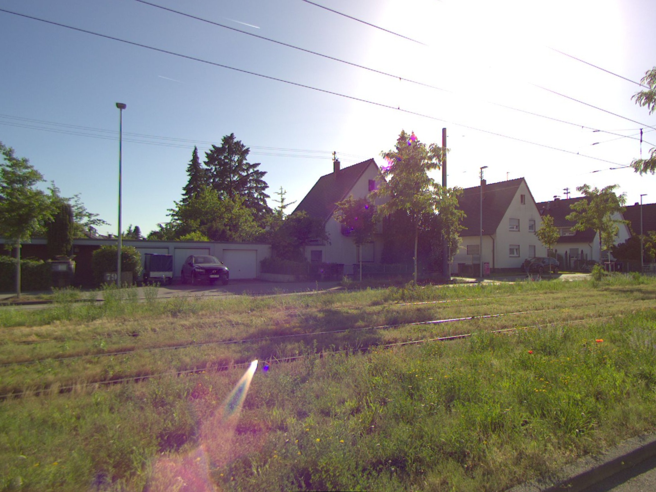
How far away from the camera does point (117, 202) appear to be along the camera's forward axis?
20040 millimetres

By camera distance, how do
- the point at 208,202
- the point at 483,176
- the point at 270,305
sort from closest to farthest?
the point at 270,305 < the point at 208,202 < the point at 483,176

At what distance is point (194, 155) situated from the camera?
1893 inches

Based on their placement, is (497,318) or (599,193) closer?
(497,318)

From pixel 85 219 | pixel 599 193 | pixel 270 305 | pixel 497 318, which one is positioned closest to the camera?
pixel 497 318

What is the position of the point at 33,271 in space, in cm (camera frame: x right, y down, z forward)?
(-1331, 111, 1846)

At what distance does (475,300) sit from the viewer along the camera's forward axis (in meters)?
11.5

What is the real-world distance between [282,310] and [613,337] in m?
6.59

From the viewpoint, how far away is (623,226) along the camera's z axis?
54647mm

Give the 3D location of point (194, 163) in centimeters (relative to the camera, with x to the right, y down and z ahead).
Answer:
(-1578, -937, 4810)

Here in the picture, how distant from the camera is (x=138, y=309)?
964cm

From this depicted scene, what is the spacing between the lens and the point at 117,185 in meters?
20.0

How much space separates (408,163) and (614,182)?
637 inches

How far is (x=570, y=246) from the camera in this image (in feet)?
173

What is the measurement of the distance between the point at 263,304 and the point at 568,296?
371 inches

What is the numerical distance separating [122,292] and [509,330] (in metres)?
9.27

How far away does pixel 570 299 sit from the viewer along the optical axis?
1194 cm

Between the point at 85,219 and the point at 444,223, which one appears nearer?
the point at 444,223

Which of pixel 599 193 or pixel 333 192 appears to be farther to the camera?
pixel 333 192

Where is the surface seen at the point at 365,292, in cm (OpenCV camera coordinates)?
(118, 143, 1274)

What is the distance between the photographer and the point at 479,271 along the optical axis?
3278 centimetres

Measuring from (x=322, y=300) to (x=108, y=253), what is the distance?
13.5m

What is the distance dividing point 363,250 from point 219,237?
11837 mm
